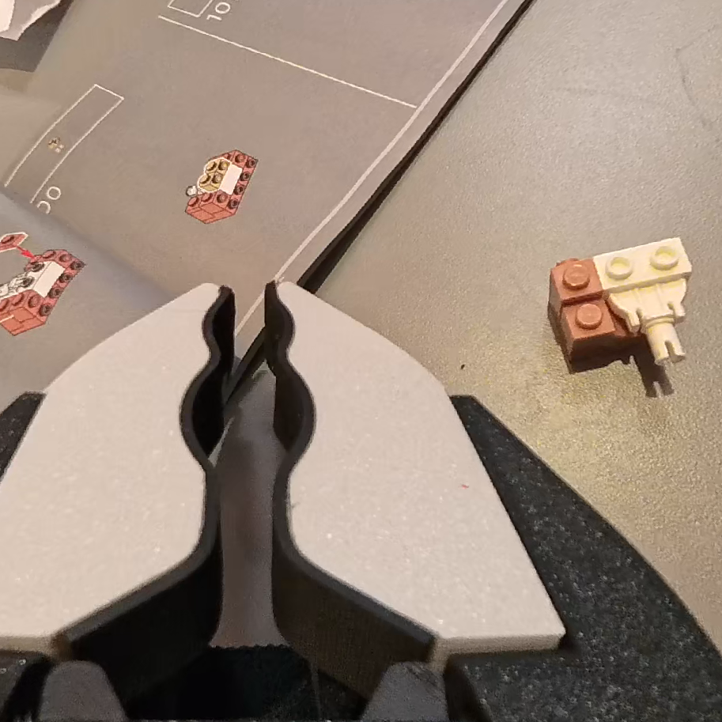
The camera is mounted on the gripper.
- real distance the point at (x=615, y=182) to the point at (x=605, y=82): 3.0 centimetres
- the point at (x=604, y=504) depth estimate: 14.0 centimetres
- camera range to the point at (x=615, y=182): 16.4 centimetres
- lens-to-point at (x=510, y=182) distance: 17.0 centimetres
